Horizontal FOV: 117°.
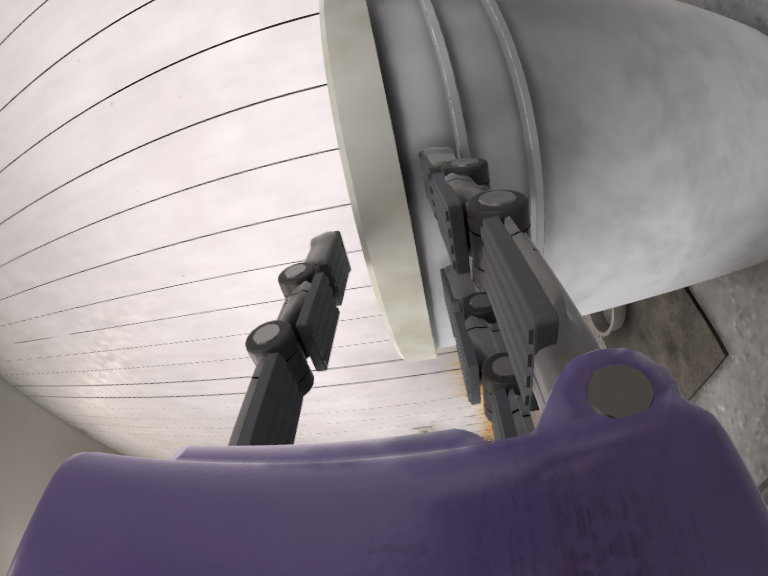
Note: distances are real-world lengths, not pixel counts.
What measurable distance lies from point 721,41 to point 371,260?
26.5 centimetres

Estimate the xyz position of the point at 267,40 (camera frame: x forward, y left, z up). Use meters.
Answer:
(0.423, 0.161, 0.342)

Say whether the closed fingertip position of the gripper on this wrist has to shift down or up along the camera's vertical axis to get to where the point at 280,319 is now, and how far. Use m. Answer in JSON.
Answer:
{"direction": "down", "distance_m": 0.020}

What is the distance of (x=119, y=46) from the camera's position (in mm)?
382

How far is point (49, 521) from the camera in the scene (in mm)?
27

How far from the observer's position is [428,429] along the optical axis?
149.4 centimetres

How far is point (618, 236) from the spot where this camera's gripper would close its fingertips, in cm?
11.9

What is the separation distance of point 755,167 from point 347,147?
0.242 meters

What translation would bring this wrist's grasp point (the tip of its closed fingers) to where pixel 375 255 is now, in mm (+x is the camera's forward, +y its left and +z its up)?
(7, 6, 4)

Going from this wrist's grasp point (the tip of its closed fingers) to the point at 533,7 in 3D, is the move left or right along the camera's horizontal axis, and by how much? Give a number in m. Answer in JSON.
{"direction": "right", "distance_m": 0.071}

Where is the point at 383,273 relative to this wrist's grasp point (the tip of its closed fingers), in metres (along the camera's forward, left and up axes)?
(0.012, 0.002, -0.003)

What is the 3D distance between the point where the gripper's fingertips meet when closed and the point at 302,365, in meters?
0.057

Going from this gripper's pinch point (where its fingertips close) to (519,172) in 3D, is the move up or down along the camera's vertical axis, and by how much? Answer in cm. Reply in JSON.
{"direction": "up", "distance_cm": 3.9}

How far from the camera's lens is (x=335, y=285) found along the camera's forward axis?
0.468ft

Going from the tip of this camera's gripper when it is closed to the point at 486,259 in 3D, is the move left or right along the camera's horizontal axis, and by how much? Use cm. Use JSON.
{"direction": "right", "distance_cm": 1.9}

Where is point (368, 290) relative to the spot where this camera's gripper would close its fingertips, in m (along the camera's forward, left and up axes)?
(0.679, 0.036, -0.015)

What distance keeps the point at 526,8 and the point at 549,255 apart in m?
0.125

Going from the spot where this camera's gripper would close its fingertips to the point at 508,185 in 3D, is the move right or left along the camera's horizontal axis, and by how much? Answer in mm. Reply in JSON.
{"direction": "right", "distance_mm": 51}

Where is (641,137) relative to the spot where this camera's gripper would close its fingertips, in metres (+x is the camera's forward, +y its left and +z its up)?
(-0.008, -0.120, 0.062)

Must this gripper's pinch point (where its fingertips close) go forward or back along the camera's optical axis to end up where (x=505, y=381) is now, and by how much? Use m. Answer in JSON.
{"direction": "back", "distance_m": 0.042}
